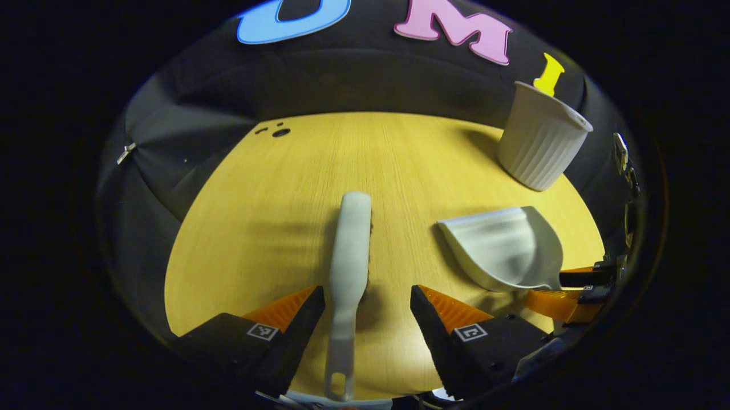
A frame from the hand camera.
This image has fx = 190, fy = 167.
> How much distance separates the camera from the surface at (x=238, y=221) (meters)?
0.252 meters
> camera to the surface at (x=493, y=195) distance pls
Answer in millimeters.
281 millimeters
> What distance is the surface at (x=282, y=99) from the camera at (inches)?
18.7 inches
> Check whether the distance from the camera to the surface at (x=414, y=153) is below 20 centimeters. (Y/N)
N
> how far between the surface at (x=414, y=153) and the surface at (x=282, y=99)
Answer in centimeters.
49.6 centimeters
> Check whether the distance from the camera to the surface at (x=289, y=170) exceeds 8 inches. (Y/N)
Y
